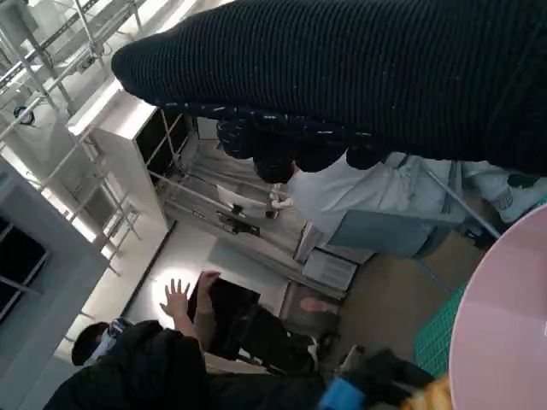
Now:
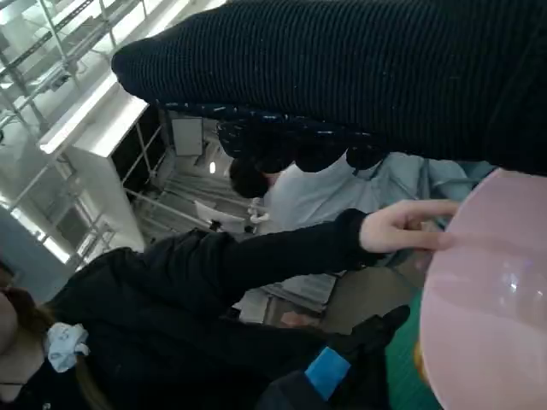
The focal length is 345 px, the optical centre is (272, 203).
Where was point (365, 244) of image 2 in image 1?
moved
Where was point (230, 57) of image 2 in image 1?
moved
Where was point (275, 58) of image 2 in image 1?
moved
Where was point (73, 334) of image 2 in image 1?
moved
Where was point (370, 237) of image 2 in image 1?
moved
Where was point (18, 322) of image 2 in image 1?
moved
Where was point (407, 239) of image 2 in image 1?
moved
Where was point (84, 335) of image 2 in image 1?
moved
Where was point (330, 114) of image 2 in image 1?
on the gripper
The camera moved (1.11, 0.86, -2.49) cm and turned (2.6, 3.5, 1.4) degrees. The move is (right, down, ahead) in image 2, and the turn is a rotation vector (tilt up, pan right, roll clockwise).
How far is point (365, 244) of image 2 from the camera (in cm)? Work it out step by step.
Same point in image 1: it moved, so can't triangulate
Estimated depth: about 39.4 cm
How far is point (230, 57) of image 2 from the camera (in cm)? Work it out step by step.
Same point in image 1: it moved, so can't triangulate
Estimated depth: about 8.9 cm
